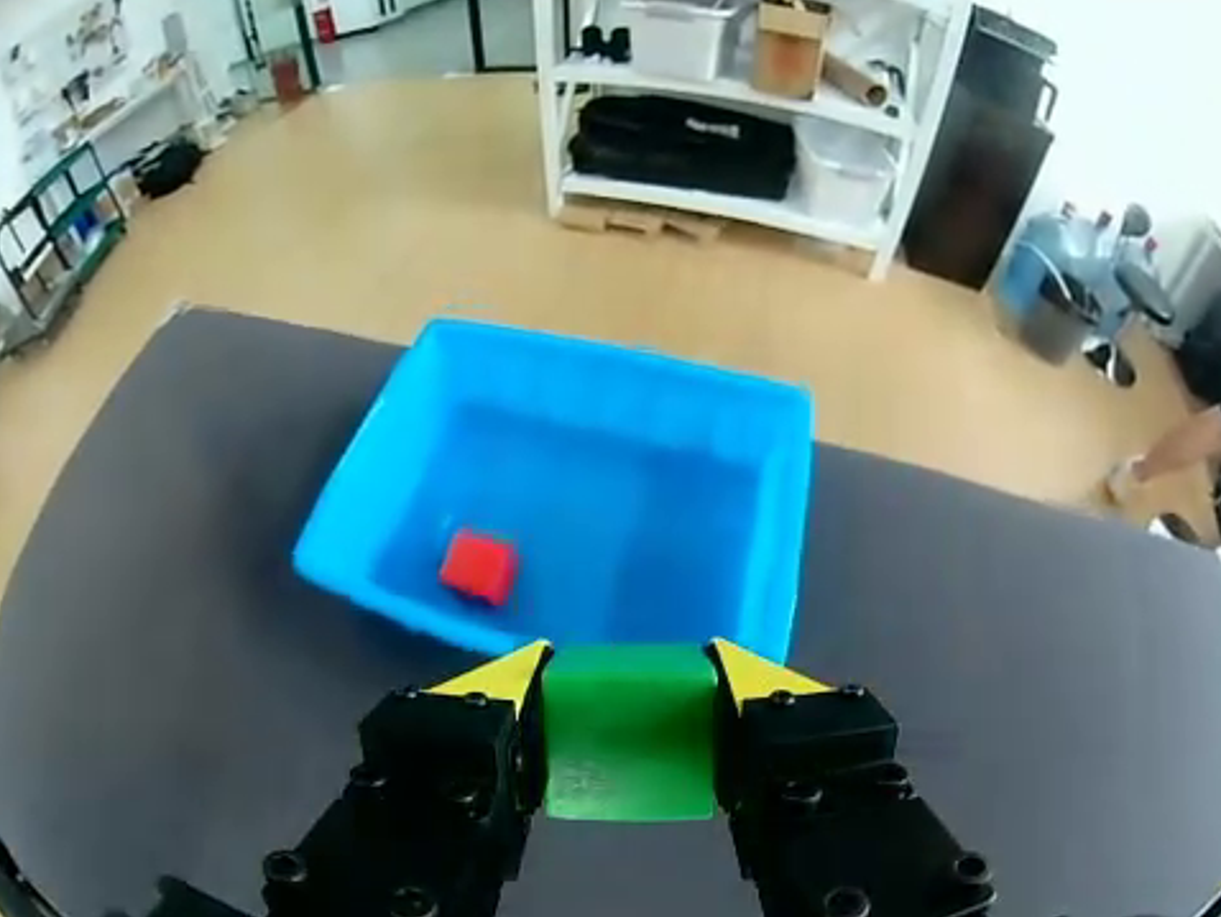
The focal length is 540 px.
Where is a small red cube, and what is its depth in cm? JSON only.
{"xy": [481, 563], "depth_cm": 26.2}
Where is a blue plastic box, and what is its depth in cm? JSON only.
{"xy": [639, 478], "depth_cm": 32.7}
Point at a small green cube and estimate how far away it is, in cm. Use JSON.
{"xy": [629, 713], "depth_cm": 9.2}
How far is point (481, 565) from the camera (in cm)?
26.1
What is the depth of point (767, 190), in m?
1.526
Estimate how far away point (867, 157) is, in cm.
139.4
